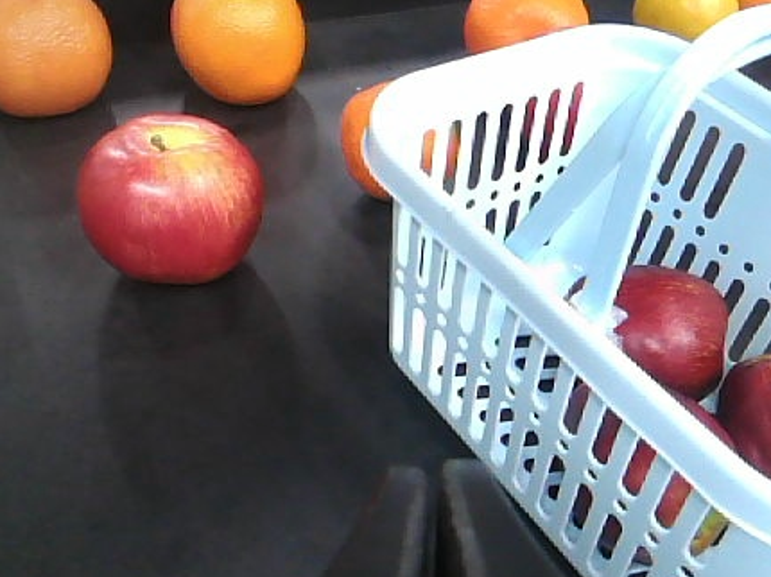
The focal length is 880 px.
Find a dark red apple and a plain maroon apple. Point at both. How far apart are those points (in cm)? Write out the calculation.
Dark red apple: pixel (675, 327), depth ~ 42.4 cm
Plain maroon apple: pixel (173, 196), depth ~ 45.0 cm
Difference across the image ~ 25.6 cm
Depth difference = 45.0 - 42.4 = 2.6 cm
Straight-line distance = sqrt(difference across the image**2 + depth difference**2) = sqrt(25.6**2 + 2.6**2) = 25.7 cm
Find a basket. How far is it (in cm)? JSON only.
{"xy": [542, 115], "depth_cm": 46.0}
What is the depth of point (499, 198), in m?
0.481
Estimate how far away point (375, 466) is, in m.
0.434
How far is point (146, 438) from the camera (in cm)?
42.8
